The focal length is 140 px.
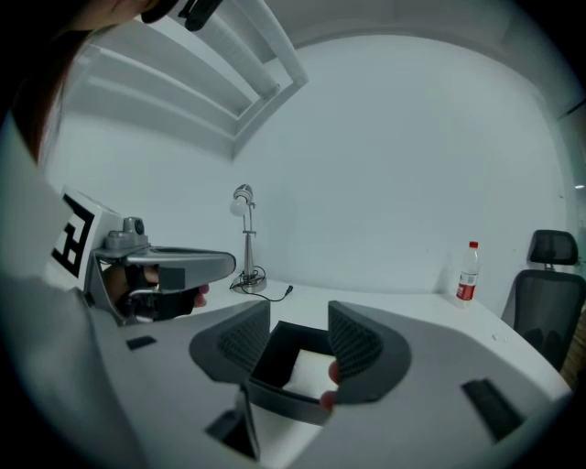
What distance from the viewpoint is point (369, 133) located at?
45.6 cm

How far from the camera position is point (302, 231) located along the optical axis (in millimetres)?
605

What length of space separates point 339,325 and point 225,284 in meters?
0.63

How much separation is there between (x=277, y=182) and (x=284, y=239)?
276 millimetres

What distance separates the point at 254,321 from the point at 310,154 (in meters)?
0.64

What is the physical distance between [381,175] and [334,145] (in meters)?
0.23

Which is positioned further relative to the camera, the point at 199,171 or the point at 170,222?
the point at 199,171

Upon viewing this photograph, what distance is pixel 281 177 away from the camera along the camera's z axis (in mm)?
632

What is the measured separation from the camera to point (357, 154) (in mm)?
487

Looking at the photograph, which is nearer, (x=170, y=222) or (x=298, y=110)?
(x=170, y=222)

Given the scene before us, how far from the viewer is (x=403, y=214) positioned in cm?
43.6

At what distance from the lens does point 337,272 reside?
21.74 inches

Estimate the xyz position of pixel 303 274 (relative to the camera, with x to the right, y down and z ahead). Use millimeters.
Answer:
(34, 189, 614)

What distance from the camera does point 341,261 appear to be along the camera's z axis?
21.42 inches

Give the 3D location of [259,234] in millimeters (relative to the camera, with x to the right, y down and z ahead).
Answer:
(-190, 6, 703)

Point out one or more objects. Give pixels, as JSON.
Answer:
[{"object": "tissues", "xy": [311, 372]}, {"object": "box", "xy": [274, 353]}]

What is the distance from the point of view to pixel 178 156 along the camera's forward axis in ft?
1.63
